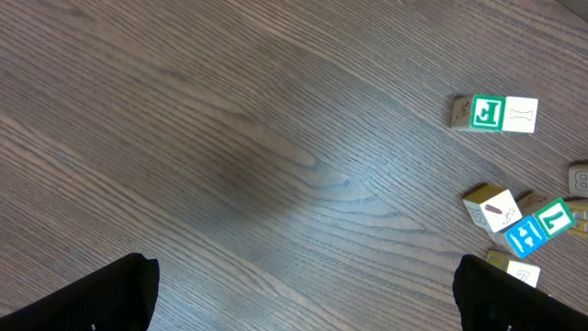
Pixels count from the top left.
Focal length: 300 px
**How far from the camera would you say point 118,83 is? A rough figure will do. Tell me briefly.**
Roughly 286 mm.

**depth from camera for point 360,291
A rough figure will do. Tell me briefly.**
I'd say 304 mm.

**Depth reading at point 504,268? A rough figure will do. Tell me briefly.**
Around 277 mm.

**How distant is point 228,100 from point 360,291? A rough figure will do. Tell me briefly.**
Roughly 233 mm in a straight line.

